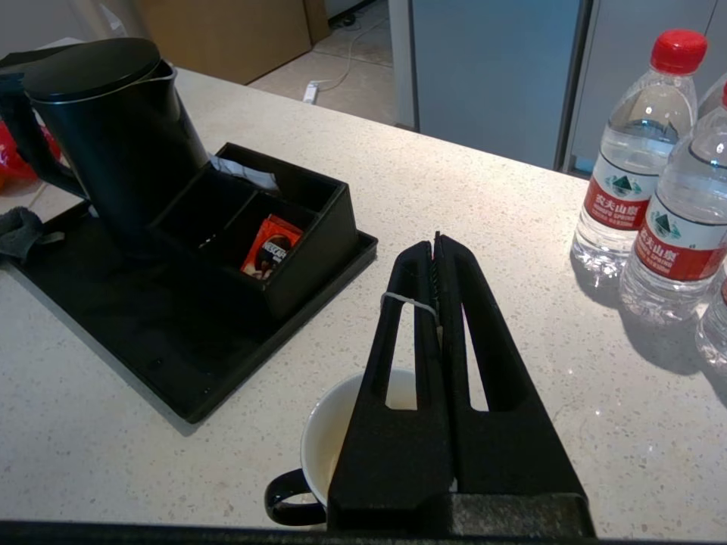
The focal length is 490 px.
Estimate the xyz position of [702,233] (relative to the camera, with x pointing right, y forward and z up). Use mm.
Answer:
(233, 319, 27)

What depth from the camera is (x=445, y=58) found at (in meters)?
1.603

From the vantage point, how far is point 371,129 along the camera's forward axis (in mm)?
674

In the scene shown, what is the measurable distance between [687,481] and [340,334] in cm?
28.3

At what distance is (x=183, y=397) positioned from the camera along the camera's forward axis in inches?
16.16

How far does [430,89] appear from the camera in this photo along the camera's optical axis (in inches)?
67.74

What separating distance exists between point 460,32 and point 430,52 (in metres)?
0.142

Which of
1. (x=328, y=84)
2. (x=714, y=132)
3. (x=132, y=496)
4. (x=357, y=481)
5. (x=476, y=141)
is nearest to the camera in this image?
(x=357, y=481)

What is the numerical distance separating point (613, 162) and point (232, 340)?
0.353 meters

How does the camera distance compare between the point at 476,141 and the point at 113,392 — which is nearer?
the point at 113,392

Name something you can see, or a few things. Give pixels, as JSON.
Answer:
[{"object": "cup", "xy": [332, 440]}]

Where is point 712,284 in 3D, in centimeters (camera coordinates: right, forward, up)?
(29.4, 38.9, -1.1)

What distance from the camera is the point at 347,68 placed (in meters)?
2.584

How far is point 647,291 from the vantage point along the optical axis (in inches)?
14.91

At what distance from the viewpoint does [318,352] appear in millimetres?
430

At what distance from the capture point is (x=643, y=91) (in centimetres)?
33.6

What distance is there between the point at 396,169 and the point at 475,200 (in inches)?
4.50

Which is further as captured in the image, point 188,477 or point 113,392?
point 113,392
